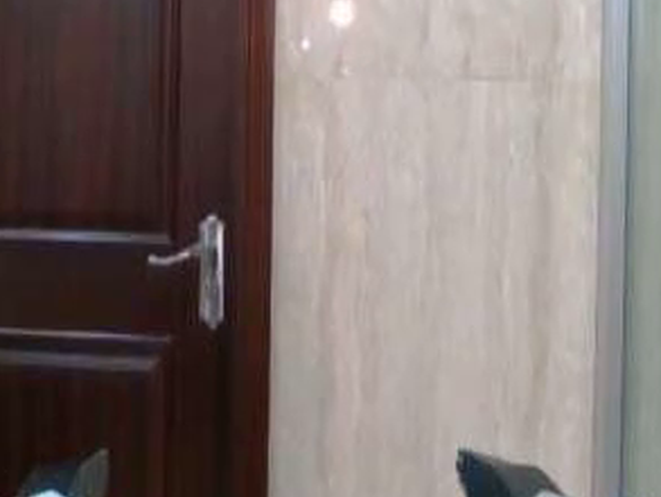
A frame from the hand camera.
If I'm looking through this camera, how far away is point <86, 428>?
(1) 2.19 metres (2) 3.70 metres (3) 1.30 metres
(3)
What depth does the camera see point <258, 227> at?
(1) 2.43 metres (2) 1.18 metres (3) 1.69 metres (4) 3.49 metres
(2)
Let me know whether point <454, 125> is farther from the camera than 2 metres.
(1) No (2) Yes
(1)
